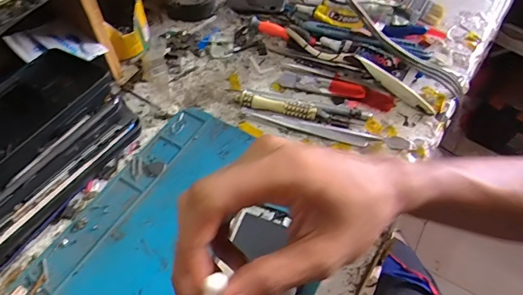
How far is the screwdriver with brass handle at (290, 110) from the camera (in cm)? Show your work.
Endpoints: (228, 90), (369, 116)
Real size ≈ 14.3 cm
Size in the image = √((369 - 228)² + (116 - 90)²) = 143 px
Focal length ≈ 400 px
Depth = focal length · real size / size in the image = 400 · 14.3 / 143 = 40.0 cm
